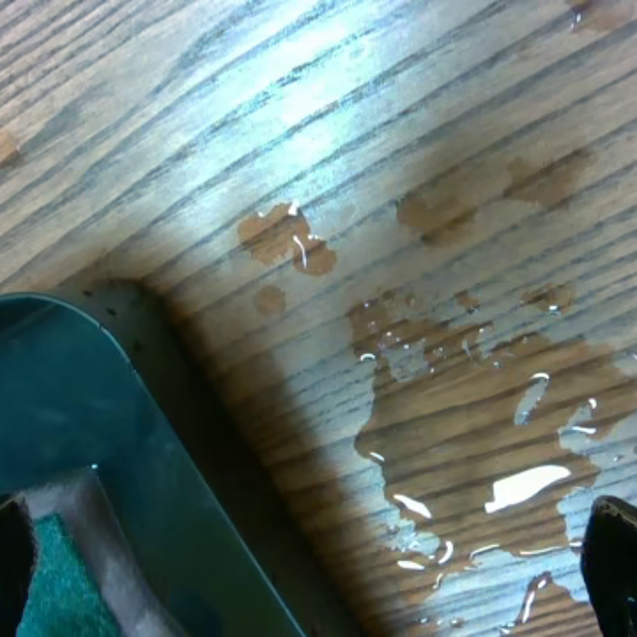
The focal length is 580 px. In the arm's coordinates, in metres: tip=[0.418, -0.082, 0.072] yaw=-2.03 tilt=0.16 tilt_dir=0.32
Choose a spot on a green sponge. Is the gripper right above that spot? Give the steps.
Green sponge: pixel (64, 575)
Going straight down, the gripper lands at: (337, 355)
Error right in the picture ≈ -0.079 m
Error up in the picture ≈ -0.064 m
Picture right, in the arm's axes = (cos(yaw), sin(yaw)) = (cos(-2.03), sin(-2.03)) = (-0.443, -0.896)
Picture up, in the arm's axes = (-sin(yaw), cos(yaw)) = (0.896, -0.443)
Move = error right × picture right + error up × picture up = -0.079 × (-0.443, -0.896) + (-0.064) × (0.896, -0.443) = (-0.022, 0.099) m
Target = tip + move = (0.418, -0.082) + (-0.022, 0.099) = (0.396, 0.017) m
Distance to move = √((-0.022)² + 0.099²) = 0.101 m
Lined up (within 0.02 m)? 0.101 ≥ 0.02, so no
